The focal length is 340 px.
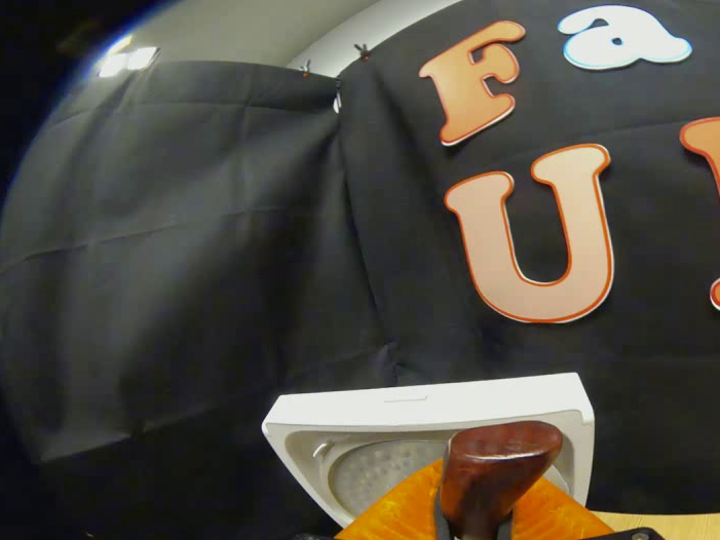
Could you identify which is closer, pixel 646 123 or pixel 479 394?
pixel 479 394

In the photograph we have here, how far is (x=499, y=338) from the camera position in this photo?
567 mm

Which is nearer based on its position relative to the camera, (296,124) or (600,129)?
(600,129)

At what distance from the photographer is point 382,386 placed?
84.0 centimetres

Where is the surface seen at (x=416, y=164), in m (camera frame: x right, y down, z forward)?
(0.111, -0.269, 0.701)

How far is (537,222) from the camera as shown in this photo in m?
0.473

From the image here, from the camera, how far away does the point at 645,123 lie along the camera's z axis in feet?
0.985

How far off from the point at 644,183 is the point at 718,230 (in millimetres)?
134

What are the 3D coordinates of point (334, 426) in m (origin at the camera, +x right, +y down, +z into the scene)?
(-0.022, 0.105, 0.182)

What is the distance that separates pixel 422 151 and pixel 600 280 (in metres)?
0.481

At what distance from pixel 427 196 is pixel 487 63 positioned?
0.360 meters

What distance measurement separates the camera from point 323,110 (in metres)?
0.977

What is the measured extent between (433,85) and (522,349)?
68.1cm

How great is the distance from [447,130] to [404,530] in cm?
69.9

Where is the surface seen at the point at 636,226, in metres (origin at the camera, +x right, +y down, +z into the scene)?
(0.373, -0.086, 0.338)

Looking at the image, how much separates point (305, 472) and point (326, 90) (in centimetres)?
115.2

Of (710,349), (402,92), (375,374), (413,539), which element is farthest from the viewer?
(375,374)

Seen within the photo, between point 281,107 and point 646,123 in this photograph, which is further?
point 281,107

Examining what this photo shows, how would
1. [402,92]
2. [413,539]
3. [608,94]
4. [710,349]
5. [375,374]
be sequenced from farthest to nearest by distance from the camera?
[375,374]
[402,92]
[608,94]
[710,349]
[413,539]

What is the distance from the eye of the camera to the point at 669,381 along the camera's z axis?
314 mm

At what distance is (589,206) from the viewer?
39.3cm

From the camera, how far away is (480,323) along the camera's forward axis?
23.70 inches

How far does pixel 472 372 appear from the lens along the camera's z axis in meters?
0.631
